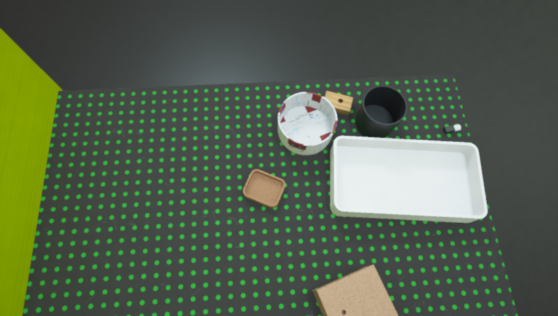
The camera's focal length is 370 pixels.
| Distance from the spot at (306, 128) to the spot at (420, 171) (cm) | 26.2 |
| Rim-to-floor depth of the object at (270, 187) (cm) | 1.2 |
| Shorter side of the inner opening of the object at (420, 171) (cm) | 14.9 |
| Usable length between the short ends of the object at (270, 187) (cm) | 7.0 |
